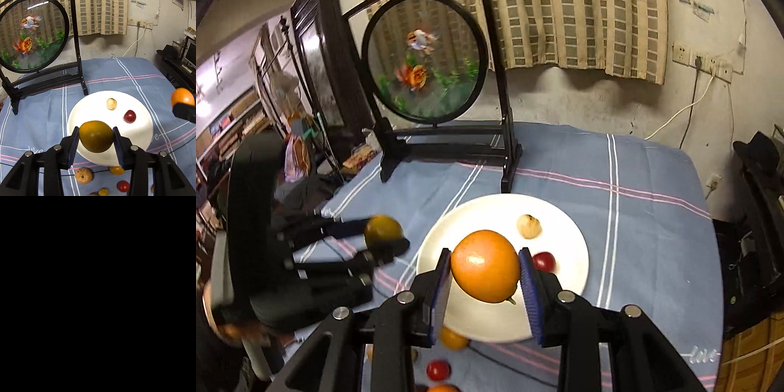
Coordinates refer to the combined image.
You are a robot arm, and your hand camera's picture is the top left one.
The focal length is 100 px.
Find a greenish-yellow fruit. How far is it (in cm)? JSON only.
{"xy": [95, 136], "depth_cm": 9.9}
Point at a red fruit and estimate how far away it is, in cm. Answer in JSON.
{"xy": [130, 116], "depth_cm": 28.7}
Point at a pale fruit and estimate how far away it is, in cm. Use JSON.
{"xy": [111, 104], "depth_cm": 32.3}
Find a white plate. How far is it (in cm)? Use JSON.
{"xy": [144, 130], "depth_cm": 27.5}
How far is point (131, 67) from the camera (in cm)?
48.4
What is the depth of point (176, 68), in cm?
74.7
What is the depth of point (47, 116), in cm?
33.0
